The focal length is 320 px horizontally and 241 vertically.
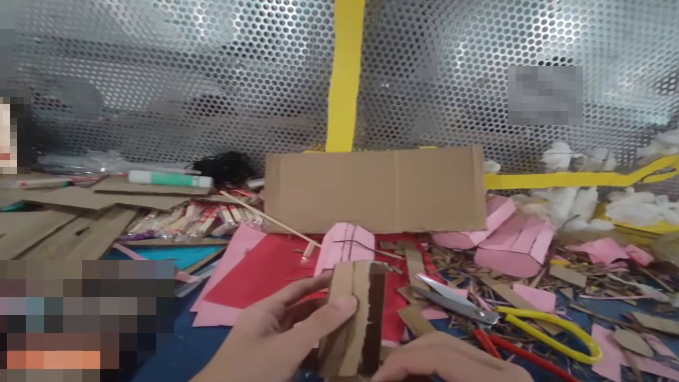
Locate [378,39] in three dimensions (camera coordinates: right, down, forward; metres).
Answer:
(0.058, -0.277, 0.486)

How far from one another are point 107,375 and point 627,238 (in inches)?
28.34

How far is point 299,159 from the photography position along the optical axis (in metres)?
0.486

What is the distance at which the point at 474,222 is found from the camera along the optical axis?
0.412 m

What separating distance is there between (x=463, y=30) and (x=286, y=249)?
0.458 metres

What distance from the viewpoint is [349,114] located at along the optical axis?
469 millimetres

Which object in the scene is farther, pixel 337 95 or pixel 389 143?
pixel 389 143

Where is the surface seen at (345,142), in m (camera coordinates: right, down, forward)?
(0.010, -0.092, 0.491)

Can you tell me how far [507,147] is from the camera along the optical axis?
53.5cm

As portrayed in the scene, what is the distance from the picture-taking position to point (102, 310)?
0.947ft

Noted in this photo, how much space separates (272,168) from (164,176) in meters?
0.183

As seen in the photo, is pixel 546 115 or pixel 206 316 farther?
pixel 546 115

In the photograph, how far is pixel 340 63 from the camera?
446 millimetres

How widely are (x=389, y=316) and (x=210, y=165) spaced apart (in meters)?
0.455

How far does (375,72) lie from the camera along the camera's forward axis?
1.659ft

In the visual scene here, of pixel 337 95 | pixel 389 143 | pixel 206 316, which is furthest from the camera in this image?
pixel 389 143

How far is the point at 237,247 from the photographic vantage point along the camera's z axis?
41.0cm

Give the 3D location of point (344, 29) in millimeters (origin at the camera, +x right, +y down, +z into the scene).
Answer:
(8, -257, 428)

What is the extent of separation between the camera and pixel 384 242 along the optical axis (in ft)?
1.482

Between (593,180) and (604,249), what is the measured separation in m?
0.165

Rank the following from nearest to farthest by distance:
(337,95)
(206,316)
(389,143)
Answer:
(206,316) → (337,95) → (389,143)

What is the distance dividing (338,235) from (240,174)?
11.78 inches
